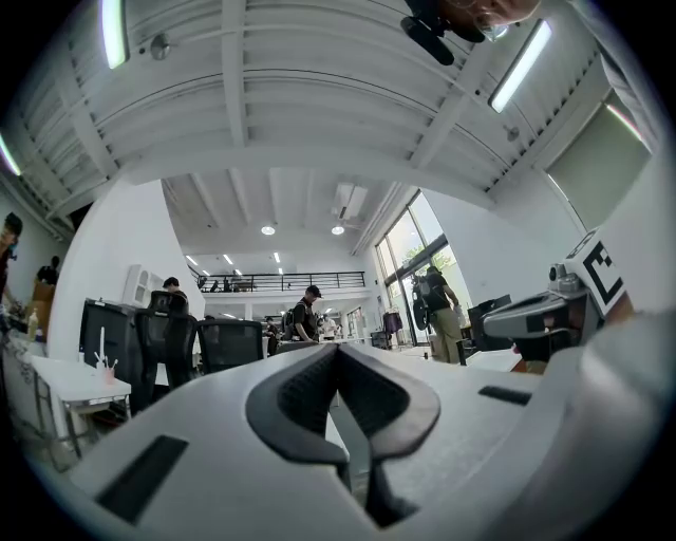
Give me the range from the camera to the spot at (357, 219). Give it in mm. Estimated at 6748 millimeters.
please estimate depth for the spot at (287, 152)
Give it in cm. The camera is 121.8 centimeters from the spot at (287, 152).
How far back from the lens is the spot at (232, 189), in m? I'd say 4.685 meters.
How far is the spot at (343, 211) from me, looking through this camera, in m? About 5.284 meters from the camera.
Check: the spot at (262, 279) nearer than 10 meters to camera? Yes.
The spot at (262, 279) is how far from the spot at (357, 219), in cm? Around 484.0 centimeters, point to point.
